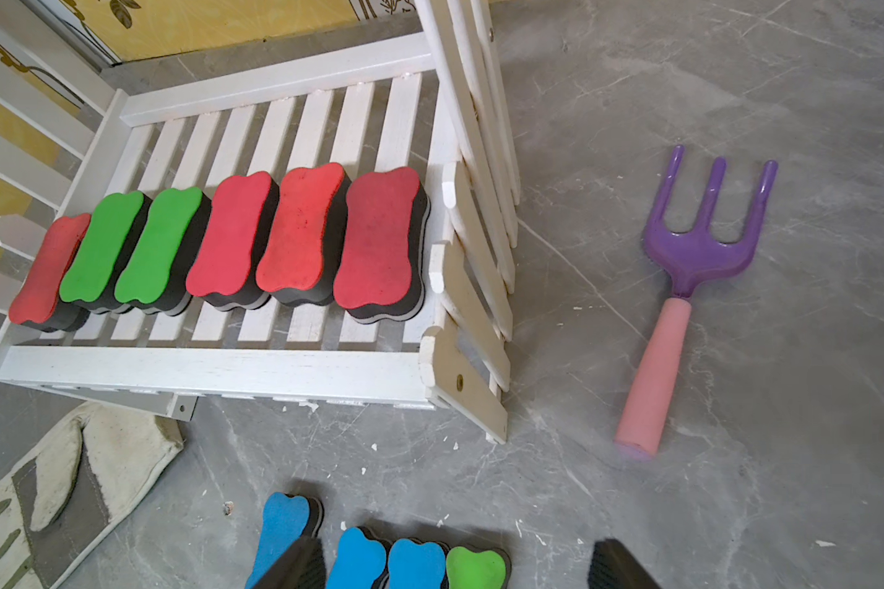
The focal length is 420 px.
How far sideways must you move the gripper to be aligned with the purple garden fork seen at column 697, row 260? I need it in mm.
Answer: right by 175mm
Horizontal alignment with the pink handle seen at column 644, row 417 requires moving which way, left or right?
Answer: right
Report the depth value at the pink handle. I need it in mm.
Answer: 259mm
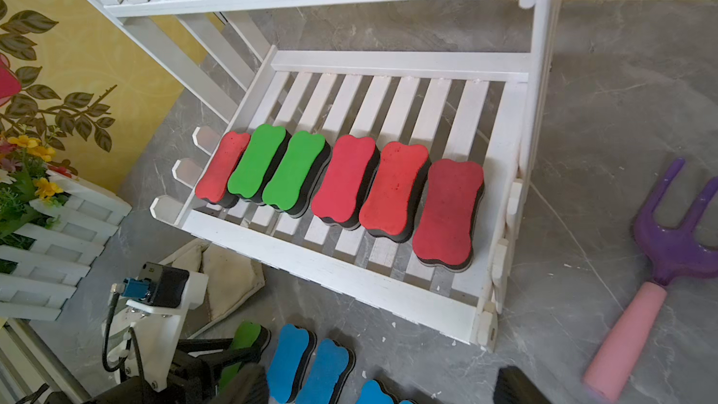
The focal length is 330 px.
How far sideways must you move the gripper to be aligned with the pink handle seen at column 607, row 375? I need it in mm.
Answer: right by 186mm
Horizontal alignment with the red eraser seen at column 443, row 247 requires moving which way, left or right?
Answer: right
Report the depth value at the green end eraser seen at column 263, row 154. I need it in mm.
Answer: 300mm
